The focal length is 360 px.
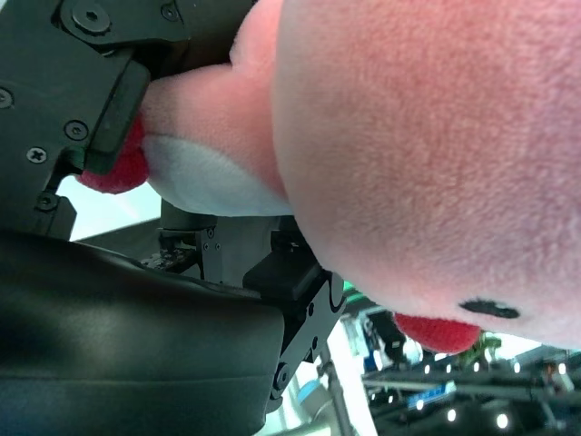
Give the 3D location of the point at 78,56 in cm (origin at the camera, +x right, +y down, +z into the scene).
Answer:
(-3.8, -2.9, 6.2)

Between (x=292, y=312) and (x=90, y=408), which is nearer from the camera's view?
(x=90, y=408)

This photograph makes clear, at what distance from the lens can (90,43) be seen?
63 millimetres

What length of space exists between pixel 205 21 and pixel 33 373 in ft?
0.246

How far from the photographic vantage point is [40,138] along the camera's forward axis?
60mm

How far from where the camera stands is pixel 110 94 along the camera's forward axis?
0.212 ft

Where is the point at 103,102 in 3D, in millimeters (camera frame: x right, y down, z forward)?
(-34, -21, 64)

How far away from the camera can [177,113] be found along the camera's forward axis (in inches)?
2.98

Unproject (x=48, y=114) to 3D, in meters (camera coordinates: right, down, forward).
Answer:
(-0.042, -0.018, 0.060)

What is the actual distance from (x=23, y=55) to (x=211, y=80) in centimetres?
3.3

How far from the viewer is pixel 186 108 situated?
0.076 m

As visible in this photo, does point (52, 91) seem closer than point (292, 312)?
Yes

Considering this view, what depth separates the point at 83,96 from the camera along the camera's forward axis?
0.063m

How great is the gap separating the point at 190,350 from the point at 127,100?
48mm

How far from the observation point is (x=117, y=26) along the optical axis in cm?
6.5

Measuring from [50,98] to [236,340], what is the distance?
55mm

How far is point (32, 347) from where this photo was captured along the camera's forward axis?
50 mm

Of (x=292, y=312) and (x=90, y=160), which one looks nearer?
(x=90, y=160)

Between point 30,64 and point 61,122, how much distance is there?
10 mm

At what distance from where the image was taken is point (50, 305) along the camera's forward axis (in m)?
0.052
